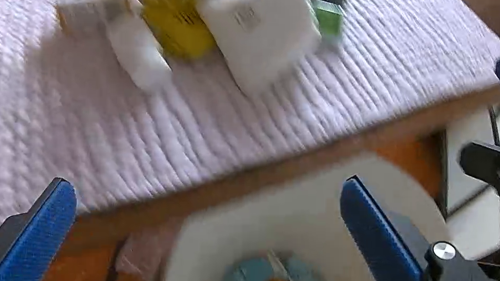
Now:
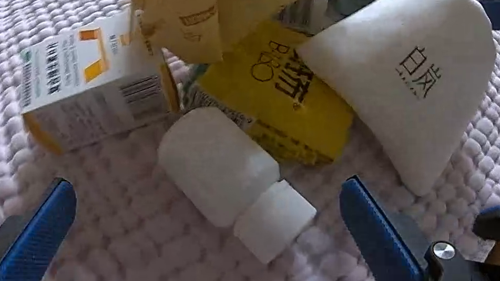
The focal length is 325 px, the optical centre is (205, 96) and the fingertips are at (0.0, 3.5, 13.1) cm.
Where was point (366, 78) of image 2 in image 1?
[218, 18]
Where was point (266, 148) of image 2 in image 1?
[163, 46]
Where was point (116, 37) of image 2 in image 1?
out of view
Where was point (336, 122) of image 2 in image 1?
[201, 39]
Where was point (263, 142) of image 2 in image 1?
[160, 39]
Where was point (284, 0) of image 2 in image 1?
out of view
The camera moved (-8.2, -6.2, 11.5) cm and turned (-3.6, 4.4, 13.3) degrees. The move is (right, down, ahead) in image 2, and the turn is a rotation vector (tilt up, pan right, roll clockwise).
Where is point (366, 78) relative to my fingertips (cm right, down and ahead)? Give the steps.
Same point in image 1: (218, 18)
Lens distortion: significant, but it mostly cancels in the depth
Corrected for the turn = (218, 18) rotated by (3.6, -4.4, -13.3) degrees = (172, -2)
Disparity in x = 172 − 366 = -194 px
Pixels from centre = 172 − 205 = -33 px
Depth = (focal length × move right − pixels from centre × move ahead) / disparity = (325 × (-8.2) − (-33) × 11.5) / (-194) = (-2665 − (-379.5)) / (-194) = -2285.5 / (-194) = 11.8 cm
Right of the camera ≈ 6.4 cm
Down from the camera ≈ -0.7 cm
From the fingertips = (right, down, depth) − fingertips = (6.4, -0.7, 11.8) − (0.0, 3.5, 13.1) = (6.4, -4.2, -1.3) cm
Between the fingers? no
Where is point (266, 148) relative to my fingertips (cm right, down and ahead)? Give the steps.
Same point in image 1: (163, 46)
Lens distortion: small
Corrected for the turn = (163, 46) rotated by (3.6, -4.4, -13.3) degrees = (124, 38)
Disparity in x = 124 − 266 = -142 px
Pixels from centre = 124 − 205 = -81 px
Depth = (focal length × move right − pixels from centre × move ahead) / disparity = (325 × (-8.2) − (-81) × 11.5) / (-142) = (-2665 − (-931.5)) / (-142) = -1733.5 / (-142) = 12.2 cm
Right of the camera = (x − centre x) × depth / focal length = (266 − 205) × 12.2 / 325 = 2.3 cm
Down from the camera = (y − centre y) × depth / focal length = (148 − 96) × 12.2 / 325 = 2.0 cm
From the fingertips = (right, down, depth) − fingertips = (2.3, 2.0, 12.2) − (0.0, 3.5, 13.1) = (2.3, -1.5, -0.9) cm
Between the fingers? maybe
